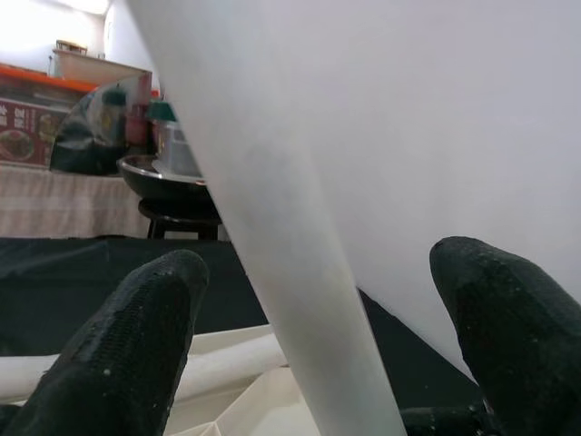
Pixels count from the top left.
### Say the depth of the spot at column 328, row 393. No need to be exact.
approximately 0.10 metres

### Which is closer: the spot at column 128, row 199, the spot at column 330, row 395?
the spot at column 330, row 395

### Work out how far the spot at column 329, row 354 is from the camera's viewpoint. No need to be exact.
approximately 0.09 metres

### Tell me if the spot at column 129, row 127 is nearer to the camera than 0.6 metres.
no

